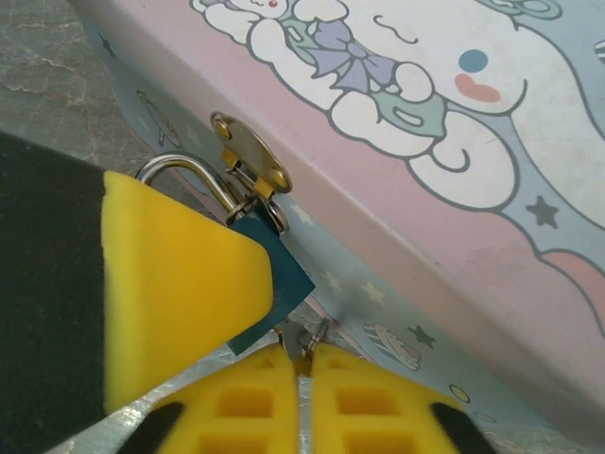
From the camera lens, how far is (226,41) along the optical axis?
7.7cm

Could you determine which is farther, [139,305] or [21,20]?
[21,20]

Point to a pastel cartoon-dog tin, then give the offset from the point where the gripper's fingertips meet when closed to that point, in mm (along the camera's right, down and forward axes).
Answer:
(406,204), offset (19, -39, -22)

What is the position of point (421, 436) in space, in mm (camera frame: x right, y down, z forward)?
(17, 32, 55)

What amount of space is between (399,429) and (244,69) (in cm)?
7.1

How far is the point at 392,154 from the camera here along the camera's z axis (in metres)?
0.075

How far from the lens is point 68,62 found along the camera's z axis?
217 mm

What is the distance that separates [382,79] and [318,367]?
0.209ft

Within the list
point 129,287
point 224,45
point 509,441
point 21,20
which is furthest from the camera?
point 21,20

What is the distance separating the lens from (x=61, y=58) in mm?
219

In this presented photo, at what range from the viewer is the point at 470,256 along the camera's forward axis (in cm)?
6.7

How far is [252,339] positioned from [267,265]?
0.054 feet

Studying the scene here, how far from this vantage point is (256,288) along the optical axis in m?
0.078

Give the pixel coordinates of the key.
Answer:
(304, 339)

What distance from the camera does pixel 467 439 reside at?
0.054m

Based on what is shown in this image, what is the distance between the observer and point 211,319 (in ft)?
0.214

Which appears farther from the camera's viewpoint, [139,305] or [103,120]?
[103,120]

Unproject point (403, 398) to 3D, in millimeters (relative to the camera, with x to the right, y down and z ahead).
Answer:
(17, 31, 65)

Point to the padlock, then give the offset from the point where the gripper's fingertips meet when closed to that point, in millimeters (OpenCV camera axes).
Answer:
(279, 283), offset (-7, -21, -6)

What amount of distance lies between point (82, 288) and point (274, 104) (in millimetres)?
46
